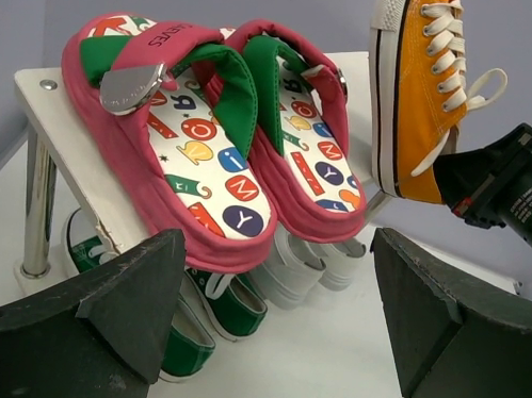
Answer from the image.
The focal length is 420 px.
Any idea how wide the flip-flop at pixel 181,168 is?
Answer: Close to 4.4 in.
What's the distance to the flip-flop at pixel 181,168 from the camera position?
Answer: About 10.4 in from the camera.
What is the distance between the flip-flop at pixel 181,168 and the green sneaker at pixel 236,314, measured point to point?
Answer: About 11.8 in, straight-line.
